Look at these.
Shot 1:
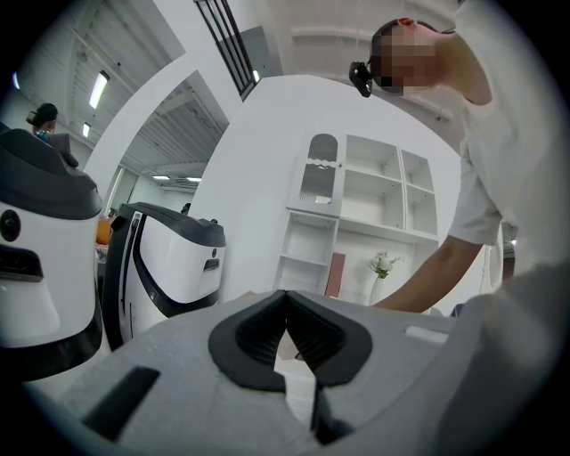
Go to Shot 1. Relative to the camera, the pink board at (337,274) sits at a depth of 62.4 centimeters.
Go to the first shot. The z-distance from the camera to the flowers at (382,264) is 63.1 centimeters.
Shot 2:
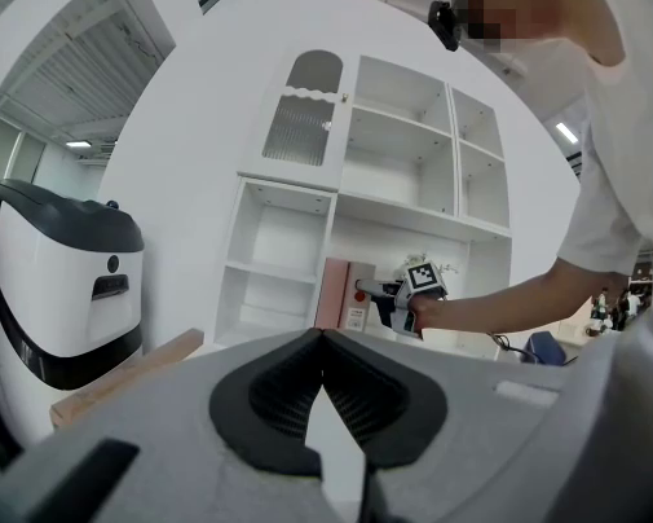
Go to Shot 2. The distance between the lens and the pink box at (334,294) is 51.6 centimeters.
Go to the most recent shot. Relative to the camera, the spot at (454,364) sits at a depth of 7.0 centimeters.
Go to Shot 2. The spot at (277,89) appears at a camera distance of 49.5 centimeters.
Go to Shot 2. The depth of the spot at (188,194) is 72.9 centimeters.
